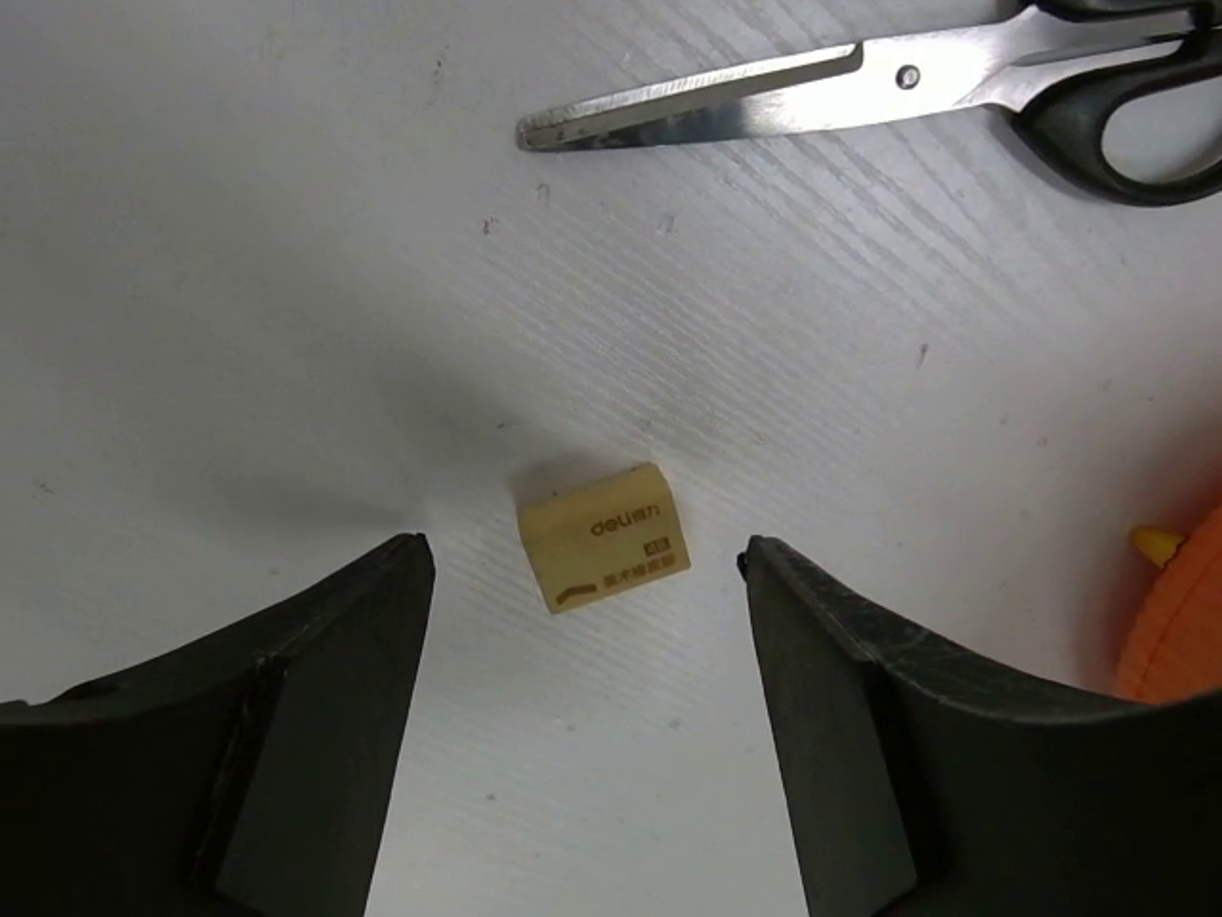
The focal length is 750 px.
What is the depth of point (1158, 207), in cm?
15.7
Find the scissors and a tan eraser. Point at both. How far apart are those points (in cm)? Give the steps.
Scissors: at (1066, 62), depth ≈ 14.1 cm
Tan eraser: at (604, 539), depth ≈ 15.5 cm
Difference across the image ≈ 12.8 cm
Depth difference = 15.5 - 14.1 = 1.4 cm
Distance = √(difference across the image² + depth difference²) = √(12.8² + 1.4²) = 12.9 cm
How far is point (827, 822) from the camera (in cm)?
9.5
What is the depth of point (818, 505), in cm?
17.5
